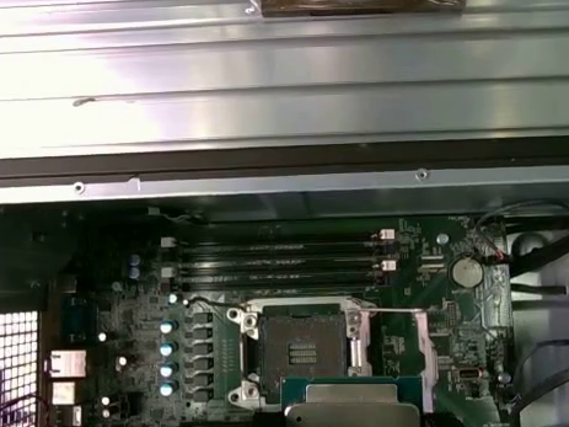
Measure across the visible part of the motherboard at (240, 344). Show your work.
Physical span ≈ 29.1 cm
Endpoints: (68, 350), (512, 336)
Apparent span = √((512 - 68)² + (350 - 336)²) = 444 px
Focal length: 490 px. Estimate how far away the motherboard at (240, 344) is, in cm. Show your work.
Distance = focal length × physical span / apparent span = 490 × 29.1 / 444 = 32.1 cm
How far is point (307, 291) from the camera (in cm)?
33.4
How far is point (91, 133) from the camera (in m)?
0.380
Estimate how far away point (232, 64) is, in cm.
38.3
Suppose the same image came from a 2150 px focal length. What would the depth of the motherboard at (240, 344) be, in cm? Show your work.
Distance = focal length × physical span / apparent span = 2150 × 29.1 / 444 = 140.9 cm
